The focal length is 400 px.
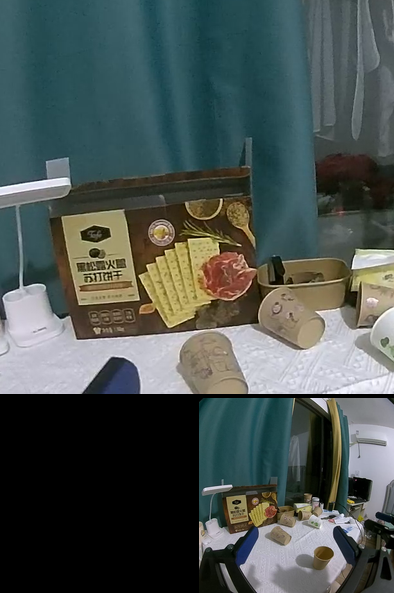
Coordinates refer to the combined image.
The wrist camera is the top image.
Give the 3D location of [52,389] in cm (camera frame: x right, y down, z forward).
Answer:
(-22.6, 26.3, 50.0)

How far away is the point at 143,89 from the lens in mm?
689

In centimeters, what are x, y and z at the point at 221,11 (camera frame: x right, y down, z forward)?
(2.5, -32.7, 64.3)

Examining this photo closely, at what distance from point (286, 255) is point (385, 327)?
299 mm

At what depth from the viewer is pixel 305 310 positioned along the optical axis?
535 millimetres

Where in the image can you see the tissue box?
[386, 269]

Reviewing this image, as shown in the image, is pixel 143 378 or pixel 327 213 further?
pixel 327 213

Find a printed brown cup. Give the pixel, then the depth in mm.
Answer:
(213, 370), 424 mm

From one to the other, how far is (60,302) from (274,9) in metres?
0.677

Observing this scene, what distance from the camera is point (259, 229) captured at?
0.726 meters

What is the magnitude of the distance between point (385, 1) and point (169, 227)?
1.176 metres

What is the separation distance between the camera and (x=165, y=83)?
0.703 metres

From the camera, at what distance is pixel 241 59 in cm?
65.4

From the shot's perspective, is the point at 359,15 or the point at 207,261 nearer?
the point at 207,261

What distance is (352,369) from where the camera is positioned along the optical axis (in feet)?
1.489

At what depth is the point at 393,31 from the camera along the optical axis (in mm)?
1218

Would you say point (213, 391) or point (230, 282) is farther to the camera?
point (230, 282)

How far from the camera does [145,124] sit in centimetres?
70.3

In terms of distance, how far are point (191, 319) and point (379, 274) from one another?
32.0cm
